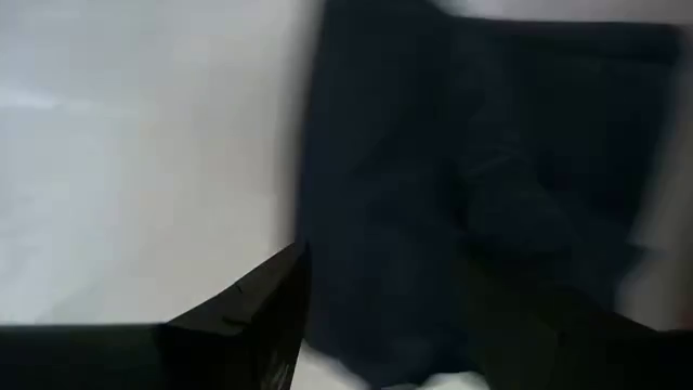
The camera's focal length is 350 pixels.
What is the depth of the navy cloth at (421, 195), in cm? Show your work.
Physical size ≈ 17.3 cm
Edges: (300, 183), (634, 217)
Apparent size = √((634 - 300)² + (217 - 183)²) = 336 px
Depth = focal length · physical size / apparent size = 350 · 17.3 / 336 = 18.0 cm
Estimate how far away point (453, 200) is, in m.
0.181
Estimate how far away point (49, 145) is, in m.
0.186
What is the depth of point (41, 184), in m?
0.190
